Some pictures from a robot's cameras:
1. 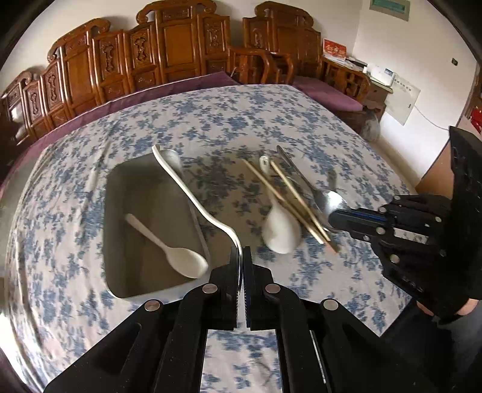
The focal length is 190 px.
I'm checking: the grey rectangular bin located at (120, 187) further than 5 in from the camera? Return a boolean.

True

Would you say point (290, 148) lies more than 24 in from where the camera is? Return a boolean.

False

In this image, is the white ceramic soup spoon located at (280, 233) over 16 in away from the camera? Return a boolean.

False

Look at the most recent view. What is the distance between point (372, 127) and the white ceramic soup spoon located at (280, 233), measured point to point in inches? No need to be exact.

69 in

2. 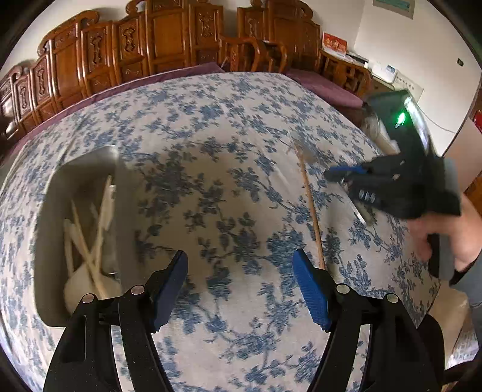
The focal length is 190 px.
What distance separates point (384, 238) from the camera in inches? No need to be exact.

8 in

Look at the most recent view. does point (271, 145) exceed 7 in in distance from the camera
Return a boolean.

True

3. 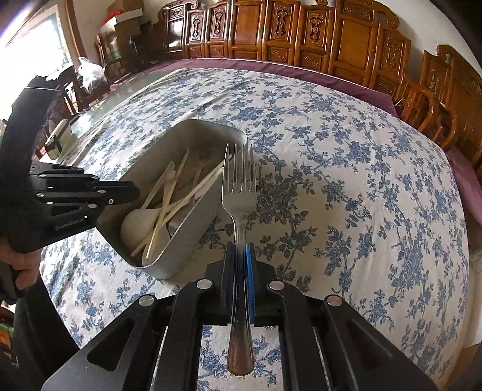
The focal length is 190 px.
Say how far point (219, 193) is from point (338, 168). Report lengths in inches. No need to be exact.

7 in

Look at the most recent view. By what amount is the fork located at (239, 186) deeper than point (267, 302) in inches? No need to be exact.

3 in

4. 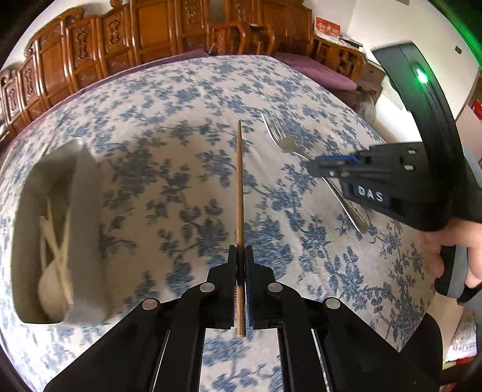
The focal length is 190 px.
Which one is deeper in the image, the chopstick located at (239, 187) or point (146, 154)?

Point (146, 154)

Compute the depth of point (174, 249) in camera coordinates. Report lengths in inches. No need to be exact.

6 in

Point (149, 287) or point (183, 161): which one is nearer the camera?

Point (149, 287)

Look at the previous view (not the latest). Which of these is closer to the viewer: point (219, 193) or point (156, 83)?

Point (219, 193)

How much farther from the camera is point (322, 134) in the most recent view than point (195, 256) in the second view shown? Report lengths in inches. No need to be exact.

3 in

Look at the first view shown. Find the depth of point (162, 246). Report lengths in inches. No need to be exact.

9 in

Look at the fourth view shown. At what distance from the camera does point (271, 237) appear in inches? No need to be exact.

7 in

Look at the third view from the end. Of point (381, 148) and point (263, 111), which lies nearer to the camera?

Point (263, 111)

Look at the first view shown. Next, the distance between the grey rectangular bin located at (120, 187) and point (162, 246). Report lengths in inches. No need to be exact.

5 in

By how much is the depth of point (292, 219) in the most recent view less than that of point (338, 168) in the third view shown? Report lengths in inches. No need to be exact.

3 in

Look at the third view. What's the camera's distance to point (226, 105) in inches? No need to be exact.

15 in

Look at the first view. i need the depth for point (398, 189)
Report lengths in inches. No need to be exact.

13 in

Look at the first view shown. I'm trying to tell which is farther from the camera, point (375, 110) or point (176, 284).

Point (375, 110)

